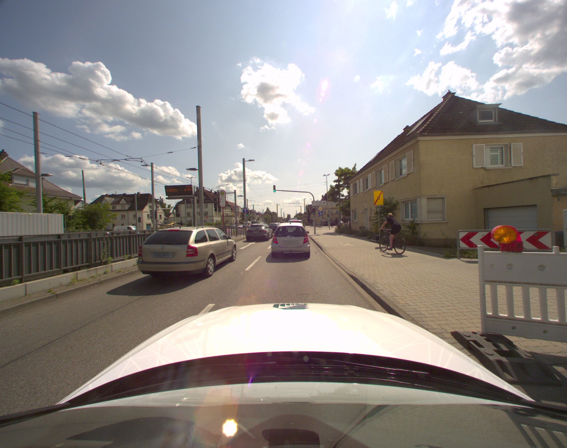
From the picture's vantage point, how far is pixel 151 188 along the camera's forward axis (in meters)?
24.8

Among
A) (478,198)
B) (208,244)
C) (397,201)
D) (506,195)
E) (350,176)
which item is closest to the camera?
(208,244)

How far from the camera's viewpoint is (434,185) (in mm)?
12056

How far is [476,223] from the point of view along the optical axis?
474 inches

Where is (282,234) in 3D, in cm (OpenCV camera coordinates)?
(-20, 51, 913)

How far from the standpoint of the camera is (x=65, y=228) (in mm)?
5248

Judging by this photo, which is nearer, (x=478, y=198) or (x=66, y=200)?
(x=478, y=198)

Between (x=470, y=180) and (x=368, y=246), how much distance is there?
274 inches

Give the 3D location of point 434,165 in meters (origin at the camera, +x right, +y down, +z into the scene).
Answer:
(8.36, -3.24, 12.07)

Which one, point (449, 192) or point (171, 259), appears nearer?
point (171, 259)

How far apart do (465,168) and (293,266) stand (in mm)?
11879

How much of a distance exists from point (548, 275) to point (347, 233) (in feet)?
66.0

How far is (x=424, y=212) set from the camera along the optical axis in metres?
12.1

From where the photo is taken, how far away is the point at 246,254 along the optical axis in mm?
10532

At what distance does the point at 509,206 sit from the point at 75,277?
55.2 feet

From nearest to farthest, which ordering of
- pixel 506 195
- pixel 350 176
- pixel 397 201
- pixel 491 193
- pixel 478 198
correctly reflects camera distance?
pixel 506 195, pixel 491 193, pixel 478 198, pixel 397 201, pixel 350 176

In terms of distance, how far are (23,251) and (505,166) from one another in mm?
20057

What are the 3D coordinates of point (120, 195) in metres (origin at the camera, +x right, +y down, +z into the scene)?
(-58.91, -9.51, 74.68)

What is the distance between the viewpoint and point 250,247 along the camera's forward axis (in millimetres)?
13414

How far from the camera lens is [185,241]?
5192 millimetres

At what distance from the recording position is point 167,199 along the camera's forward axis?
12.5 meters

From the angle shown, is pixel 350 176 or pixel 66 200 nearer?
pixel 350 176

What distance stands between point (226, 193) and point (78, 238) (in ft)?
51.5
